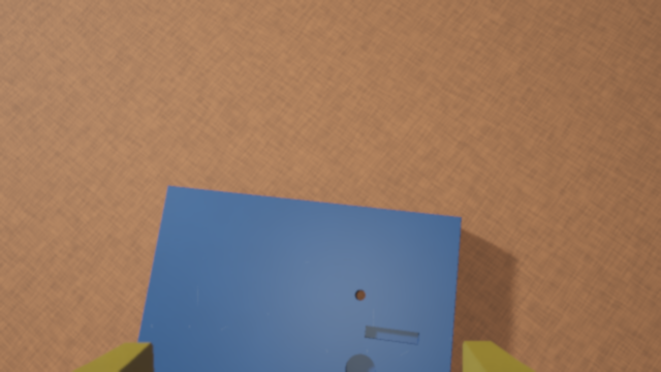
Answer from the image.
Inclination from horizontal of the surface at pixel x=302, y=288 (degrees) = 0
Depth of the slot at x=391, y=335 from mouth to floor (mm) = 6
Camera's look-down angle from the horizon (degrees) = 76
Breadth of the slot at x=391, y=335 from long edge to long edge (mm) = 8
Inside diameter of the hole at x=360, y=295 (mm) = 7
